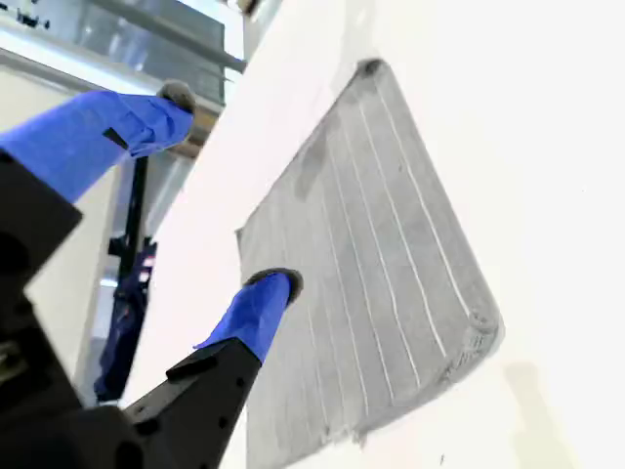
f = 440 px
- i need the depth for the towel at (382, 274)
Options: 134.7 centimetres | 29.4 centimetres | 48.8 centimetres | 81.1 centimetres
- 29.4 centimetres
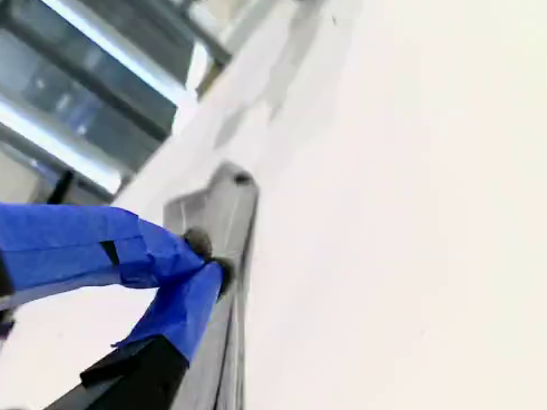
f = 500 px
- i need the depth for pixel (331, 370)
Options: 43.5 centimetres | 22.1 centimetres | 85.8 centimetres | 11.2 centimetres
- 22.1 centimetres
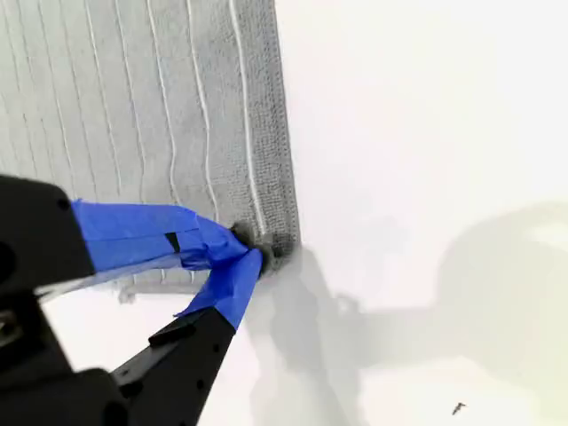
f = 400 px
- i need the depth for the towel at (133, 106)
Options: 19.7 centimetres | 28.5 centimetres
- 19.7 centimetres
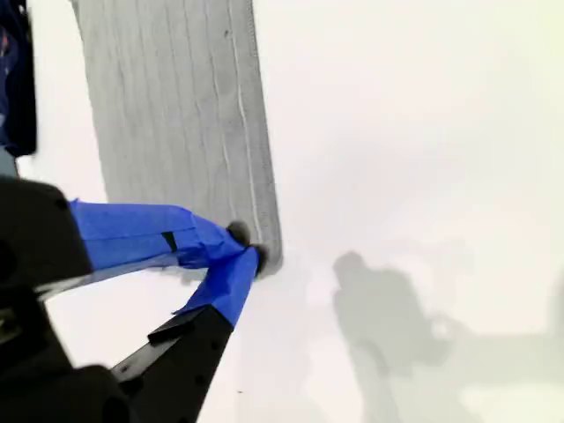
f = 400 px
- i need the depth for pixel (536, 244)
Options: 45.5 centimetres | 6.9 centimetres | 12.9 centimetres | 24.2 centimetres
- 12.9 centimetres
